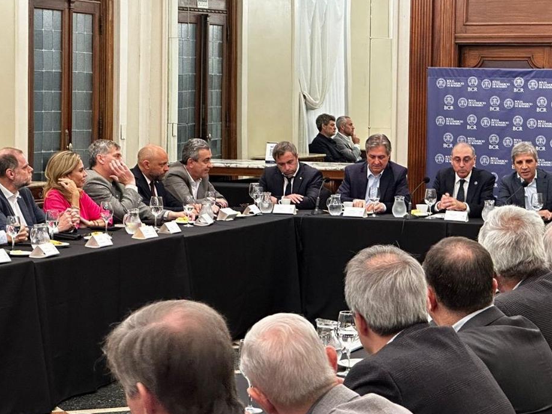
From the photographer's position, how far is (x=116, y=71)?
29.6ft

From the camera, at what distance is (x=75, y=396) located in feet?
16.3

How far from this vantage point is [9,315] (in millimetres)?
4418

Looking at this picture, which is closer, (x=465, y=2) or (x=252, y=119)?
(x=465, y=2)

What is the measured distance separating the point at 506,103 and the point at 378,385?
6686 mm

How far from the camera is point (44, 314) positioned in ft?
15.0

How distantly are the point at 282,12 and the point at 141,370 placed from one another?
30.5ft

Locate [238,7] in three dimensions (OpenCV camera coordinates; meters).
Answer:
(-0.39, -2.05, 10.32)

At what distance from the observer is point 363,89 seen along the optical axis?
10.3 m

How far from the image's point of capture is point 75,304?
15.8ft

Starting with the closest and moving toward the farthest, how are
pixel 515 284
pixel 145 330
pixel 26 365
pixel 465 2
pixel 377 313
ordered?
pixel 145 330
pixel 377 313
pixel 515 284
pixel 26 365
pixel 465 2

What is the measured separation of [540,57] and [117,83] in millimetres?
3763

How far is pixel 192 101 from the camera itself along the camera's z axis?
32.9 ft

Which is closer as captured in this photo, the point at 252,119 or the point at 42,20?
the point at 42,20

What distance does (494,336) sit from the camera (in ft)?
8.10

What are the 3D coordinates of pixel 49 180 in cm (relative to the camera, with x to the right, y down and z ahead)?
(-132, -15, 585)

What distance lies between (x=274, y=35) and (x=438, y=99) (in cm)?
255

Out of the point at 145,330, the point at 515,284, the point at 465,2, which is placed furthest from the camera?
the point at 465,2

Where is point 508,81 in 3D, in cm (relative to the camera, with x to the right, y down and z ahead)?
(197, -107, 846)

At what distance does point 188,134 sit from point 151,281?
4707 mm

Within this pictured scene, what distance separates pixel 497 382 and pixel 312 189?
4.85m

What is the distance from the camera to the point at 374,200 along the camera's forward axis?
6.86m

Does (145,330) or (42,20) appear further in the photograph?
(42,20)
